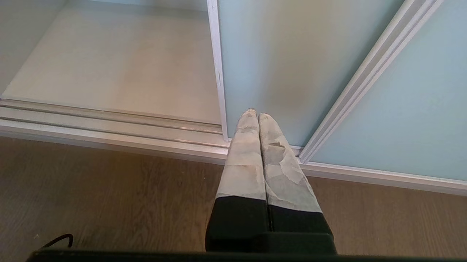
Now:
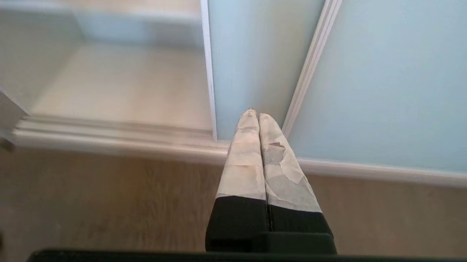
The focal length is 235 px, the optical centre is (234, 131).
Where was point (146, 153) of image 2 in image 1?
[141, 149]
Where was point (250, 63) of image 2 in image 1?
[280, 44]
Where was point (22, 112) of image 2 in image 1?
out of view
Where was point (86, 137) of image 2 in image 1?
[69, 129]
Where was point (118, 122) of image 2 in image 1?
[106, 110]
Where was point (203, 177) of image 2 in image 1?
[210, 180]
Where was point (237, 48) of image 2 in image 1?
[260, 19]
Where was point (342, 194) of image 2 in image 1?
[382, 206]
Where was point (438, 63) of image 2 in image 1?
out of view
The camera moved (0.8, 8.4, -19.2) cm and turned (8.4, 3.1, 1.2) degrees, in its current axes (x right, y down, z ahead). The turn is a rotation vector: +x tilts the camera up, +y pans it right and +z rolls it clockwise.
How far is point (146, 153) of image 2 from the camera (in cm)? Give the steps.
In image 1: (141, 149)
Lens distortion: small
Without the rotation = (141, 149) rotated by (-8.4, -3.1, -1.2) degrees = (124, 187)
Shift in y = 187 - 153 = 34 px
Pixels from centre = 187 - 131 = 56 px
Depth = (focal length · move down - pixels from centre · move ahead) / shift = (235 · 8.4 - 56 · (-19.2)) / 34 = (1974 - (-1075.2)) / 34 = 3049.2 / 34 = 89.7 cm
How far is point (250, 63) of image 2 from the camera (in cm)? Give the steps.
In image 1: (280, 44)
Lens distortion: small
Without the rotation = (280, 44) rotated by (-8.4, -3.1, -1.2) degrees = (264, 81)
Shift in y = 81 - 63 = 18 px
Pixels from centre = 81 - 131 = -50 px
Depth = (focal length · move down - pixels from centre · move ahead) / shift = (235 · 8.4 - (-50) · (-19.2)) / 18 = (1974 - 960) / 18 = 1014 / 18 = 56.3 cm
